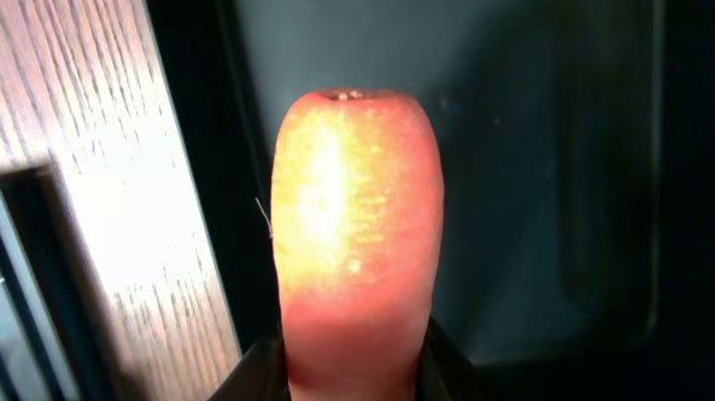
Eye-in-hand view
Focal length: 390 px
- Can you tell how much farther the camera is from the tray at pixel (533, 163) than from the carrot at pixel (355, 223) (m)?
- about 0.092 metres
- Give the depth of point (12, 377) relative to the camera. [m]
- about 0.168 metres
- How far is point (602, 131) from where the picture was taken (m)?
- about 0.161 metres
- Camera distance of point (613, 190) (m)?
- about 0.167 metres
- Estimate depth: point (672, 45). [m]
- about 0.152 metres
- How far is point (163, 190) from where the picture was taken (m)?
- about 0.168 metres
